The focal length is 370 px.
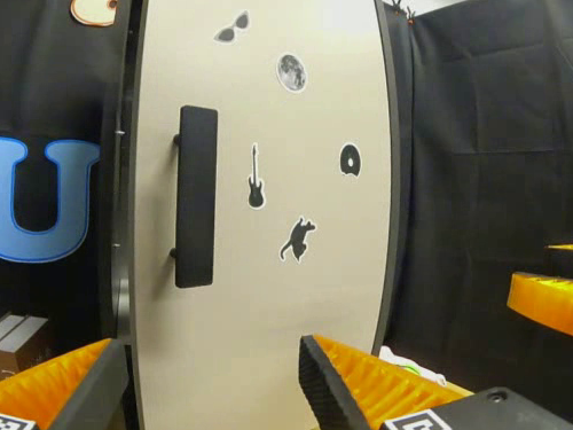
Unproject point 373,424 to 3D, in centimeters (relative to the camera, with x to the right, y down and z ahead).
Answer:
(3.0, 7.2, 9.3)

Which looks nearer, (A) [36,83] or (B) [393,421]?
(B) [393,421]

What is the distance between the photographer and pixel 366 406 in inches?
4.09

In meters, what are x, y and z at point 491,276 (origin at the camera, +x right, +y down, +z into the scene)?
(0.623, 0.226, 0.974)

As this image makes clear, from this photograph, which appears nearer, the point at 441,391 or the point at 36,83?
the point at 441,391

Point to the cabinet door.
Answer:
(271, 211)

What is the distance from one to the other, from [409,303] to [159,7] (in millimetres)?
1195

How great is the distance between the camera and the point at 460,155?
1088 mm

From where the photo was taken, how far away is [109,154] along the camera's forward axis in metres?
0.365

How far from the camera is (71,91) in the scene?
2.210ft

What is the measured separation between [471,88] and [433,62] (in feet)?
0.670

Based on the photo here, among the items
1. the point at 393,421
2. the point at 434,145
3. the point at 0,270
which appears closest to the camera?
the point at 393,421

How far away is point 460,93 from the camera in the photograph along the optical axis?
3.553 ft

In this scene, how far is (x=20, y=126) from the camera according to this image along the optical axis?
0.616 meters

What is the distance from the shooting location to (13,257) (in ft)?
2.080

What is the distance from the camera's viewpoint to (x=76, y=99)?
0.682 meters

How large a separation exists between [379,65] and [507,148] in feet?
2.356

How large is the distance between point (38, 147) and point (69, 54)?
0.868ft
